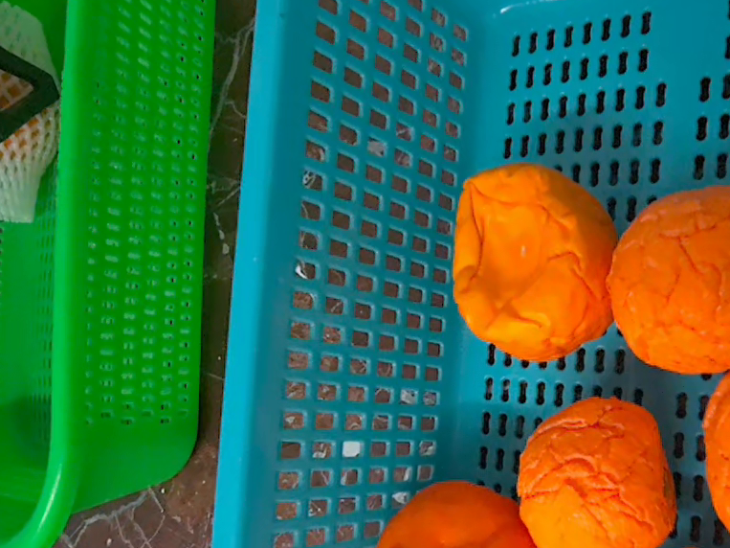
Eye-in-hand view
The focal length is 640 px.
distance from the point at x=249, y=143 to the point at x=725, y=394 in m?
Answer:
0.185
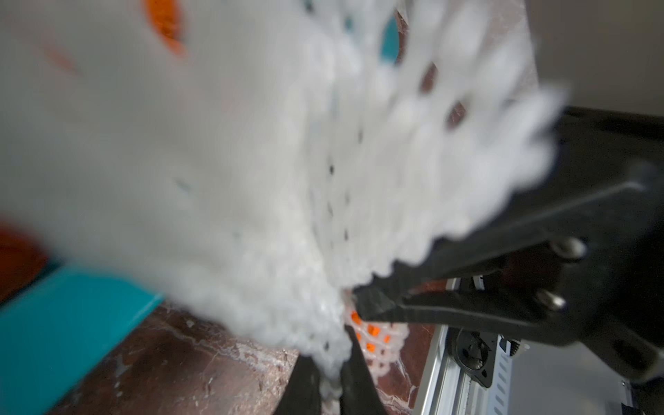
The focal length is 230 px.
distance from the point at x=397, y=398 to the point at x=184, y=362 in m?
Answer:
0.167
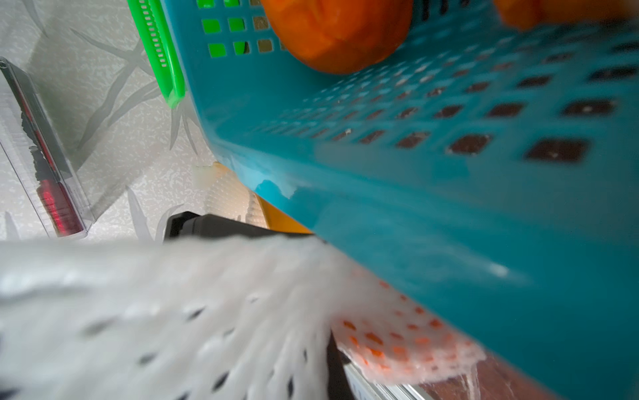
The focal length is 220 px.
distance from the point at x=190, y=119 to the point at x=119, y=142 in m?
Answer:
0.189
